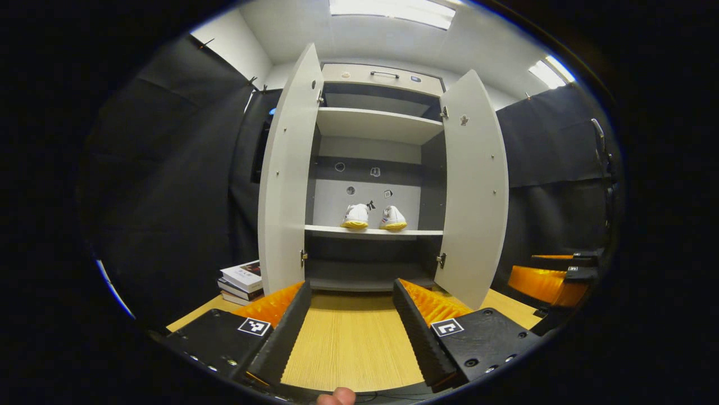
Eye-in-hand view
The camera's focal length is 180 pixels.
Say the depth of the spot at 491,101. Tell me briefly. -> The estimated depth of the spot at 491,101 from the camera is 12.1 inches.
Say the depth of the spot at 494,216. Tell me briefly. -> The estimated depth of the spot at 494,216 from the camera is 12.8 inches.
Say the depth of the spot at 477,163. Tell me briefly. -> The estimated depth of the spot at 477,163 from the camera is 15.5 inches.
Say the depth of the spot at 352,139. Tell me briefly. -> The estimated depth of the spot at 352,139 from the camera is 31.6 inches.
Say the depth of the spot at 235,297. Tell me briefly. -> The estimated depth of the spot at 235,297 from the camera is 17.9 inches.
